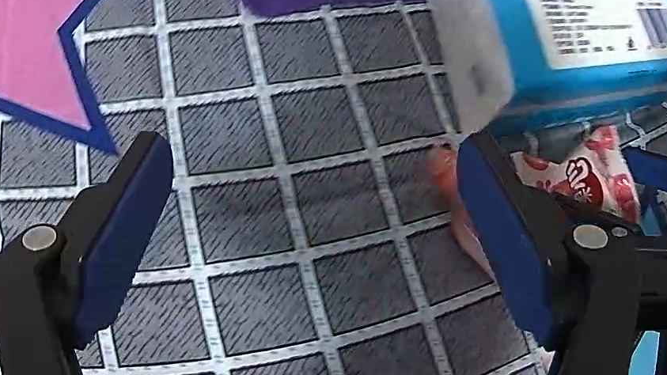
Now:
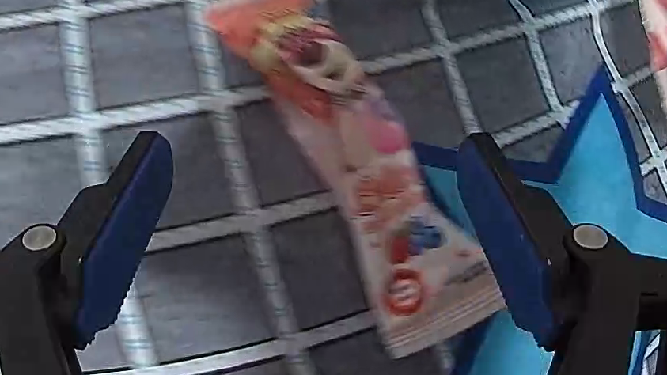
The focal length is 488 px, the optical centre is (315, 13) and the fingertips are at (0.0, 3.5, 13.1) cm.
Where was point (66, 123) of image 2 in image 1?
[287, 256]
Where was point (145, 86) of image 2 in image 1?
[346, 227]
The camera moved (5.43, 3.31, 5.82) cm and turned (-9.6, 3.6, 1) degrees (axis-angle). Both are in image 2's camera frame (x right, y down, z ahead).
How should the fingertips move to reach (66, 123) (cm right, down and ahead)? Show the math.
In image 1: (287, 256)
Lens distortion: too large to triangulate
Depth by eye ~ 13.2 cm
Right of the camera ~ -7.6 cm
Down from the camera ~ 3.4 cm
From the fingertips = (right, down, depth) - fingertips = (-7.6, 3.4, 13.2) - (0.0, 3.5, 13.1) = (-7.6, -0.1, 0.1) cm
Would closing now pinch that exact spot? no
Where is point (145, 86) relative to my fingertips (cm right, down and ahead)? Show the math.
In image 1: (346, 227)
Lens distortion: too large to triangulate
Depth by eye ~ 14.4 cm
Right of the camera ~ -5.3 cm
Down from the camera ~ 2.3 cm
From the fingertips = (right, down, depth) - fingertips = (-5.3, 2.3, 14.4) - (0.0, 3.5, 13.1) = (-5.3, -1.2, 1.3) cm
Would closing now pinch that exact spot? no
